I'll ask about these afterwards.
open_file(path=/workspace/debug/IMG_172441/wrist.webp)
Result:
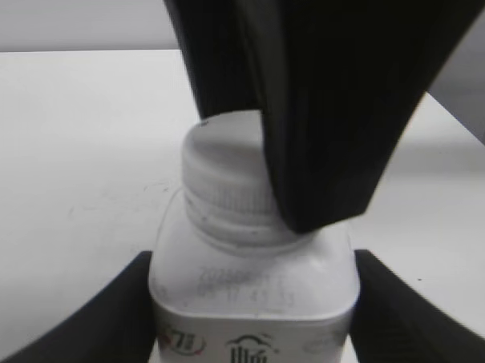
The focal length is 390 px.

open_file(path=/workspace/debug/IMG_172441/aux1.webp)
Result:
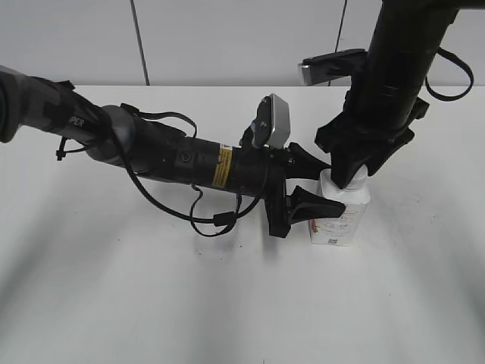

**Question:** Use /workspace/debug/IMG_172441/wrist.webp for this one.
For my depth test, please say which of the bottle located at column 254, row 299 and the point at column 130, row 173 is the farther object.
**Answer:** point at column 130, row 173

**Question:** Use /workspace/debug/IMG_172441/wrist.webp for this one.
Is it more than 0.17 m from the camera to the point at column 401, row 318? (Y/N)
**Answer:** N

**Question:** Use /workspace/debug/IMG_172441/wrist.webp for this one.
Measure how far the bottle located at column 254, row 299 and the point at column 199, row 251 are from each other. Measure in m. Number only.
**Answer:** 0.018

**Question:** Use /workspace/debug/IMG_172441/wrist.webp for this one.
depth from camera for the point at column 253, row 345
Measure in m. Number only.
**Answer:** 0.100

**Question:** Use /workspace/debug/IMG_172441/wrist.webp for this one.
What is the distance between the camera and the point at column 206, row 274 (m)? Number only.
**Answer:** 0.097

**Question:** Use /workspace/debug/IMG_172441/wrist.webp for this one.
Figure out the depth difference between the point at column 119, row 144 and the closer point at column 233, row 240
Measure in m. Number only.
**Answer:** 0.243

